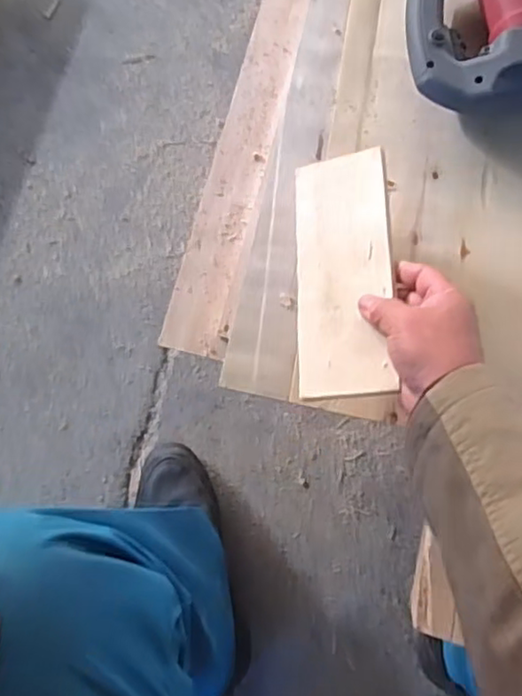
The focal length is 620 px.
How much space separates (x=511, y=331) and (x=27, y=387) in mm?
623

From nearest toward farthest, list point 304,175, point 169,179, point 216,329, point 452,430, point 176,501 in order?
point 452,430 → point 304,175 → point 216,329 → point 176,501 → point 169,179

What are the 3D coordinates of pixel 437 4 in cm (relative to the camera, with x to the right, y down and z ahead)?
(19.0, -36.8, 60.7)

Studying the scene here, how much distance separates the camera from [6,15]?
96.7 centimetres

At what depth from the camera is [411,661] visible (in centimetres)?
82.7

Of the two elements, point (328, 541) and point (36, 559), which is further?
point (328, 541)

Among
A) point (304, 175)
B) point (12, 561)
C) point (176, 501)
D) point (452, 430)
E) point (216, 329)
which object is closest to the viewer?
point (12, 561)

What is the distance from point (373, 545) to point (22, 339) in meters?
0.543

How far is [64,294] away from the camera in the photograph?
884 mm

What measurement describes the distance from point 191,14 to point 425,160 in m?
0.550

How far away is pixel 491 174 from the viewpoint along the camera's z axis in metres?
0.630

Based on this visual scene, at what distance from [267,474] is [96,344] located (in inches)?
11.42

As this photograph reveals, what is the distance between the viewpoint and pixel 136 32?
0.942m

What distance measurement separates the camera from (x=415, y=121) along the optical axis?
635mm

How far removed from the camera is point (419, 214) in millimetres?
622

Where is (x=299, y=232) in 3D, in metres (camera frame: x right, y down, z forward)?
(0.038, -0.111, 0.578)

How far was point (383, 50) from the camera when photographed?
2.127 feet

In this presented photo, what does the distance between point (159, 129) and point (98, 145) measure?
9.5 centimetres

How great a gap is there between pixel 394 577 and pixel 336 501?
11.4 cm

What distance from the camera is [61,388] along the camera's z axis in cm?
86.5

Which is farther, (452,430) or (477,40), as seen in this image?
(477,40)

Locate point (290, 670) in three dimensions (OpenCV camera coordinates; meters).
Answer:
(0.037, 0.376, 0.817)

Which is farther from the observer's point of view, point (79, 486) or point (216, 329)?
point (79, 486)
